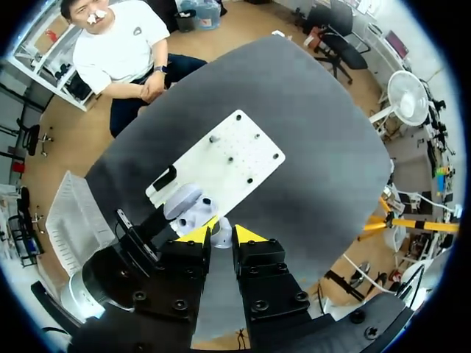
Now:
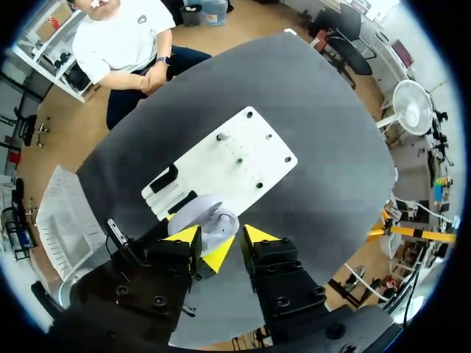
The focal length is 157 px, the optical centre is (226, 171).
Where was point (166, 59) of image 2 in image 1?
[163, 68]
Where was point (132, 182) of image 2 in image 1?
[136, 182]
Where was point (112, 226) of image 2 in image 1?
[120, 214]
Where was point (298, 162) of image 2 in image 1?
[286, 158]
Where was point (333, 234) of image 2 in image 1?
[326, 225]
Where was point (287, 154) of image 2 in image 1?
[275, 151]
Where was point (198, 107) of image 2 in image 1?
[192, 113]
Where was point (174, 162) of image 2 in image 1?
[173, 164]
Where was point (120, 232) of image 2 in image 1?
[127, 220]
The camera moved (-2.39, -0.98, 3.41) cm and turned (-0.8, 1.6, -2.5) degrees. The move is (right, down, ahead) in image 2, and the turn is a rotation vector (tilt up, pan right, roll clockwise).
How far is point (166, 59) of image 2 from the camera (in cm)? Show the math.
In image 1: (163, 68)
Lens distortion: too large to triangulate
Depth ≈ 49.8 cm
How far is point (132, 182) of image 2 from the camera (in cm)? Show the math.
In image 1: (136, 182)
Lens distortion: too large to triangulate
Depth ≈ 29.9 cm
